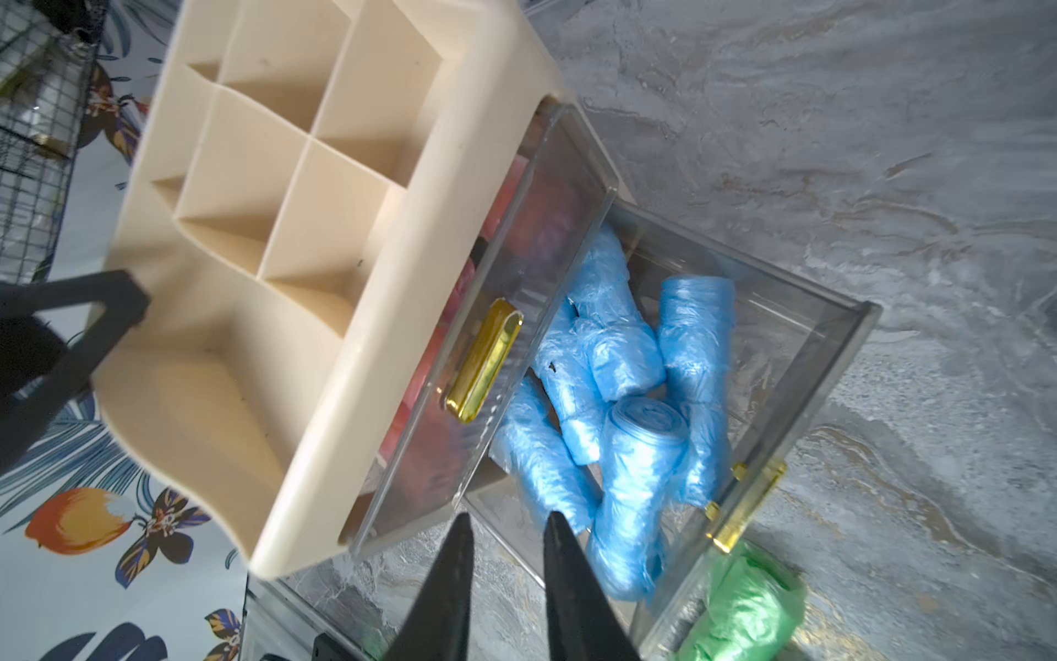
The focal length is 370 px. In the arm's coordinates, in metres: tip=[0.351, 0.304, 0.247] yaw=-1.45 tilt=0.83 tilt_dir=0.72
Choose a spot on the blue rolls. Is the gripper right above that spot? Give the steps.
Blue rolls: pixel (629, 401)
Where the gripper would land: (620, 473)
Offset right in the image ≈ 0.003 m
Offset up in the image ≈ 0.032 m
Image right, in the arm's axes = (cos(yaw), sin(yaw)) = (cos(-1.45), sin(-1.45)) = (0.121, -0.993)
Image up, in the arm's axes = (-sin(yaw), cos(yaw)) = (0.993, 0.121)
Move = offset right * image right + offset up * image up = 0.003 * (0.121, -0.993) + 0.032 * (0.993, 0.121) = (0.032, 0.001) m
New position = tip + move = (0.351, 0.304) + (0.032, 0.001) = (0.383, 0.305) m
Distance to move = sqrt(0.032^2 + 0.001^2) = 0.032 m
Lined up (within 0.02 m)? 0.032 >= 0.02, so no
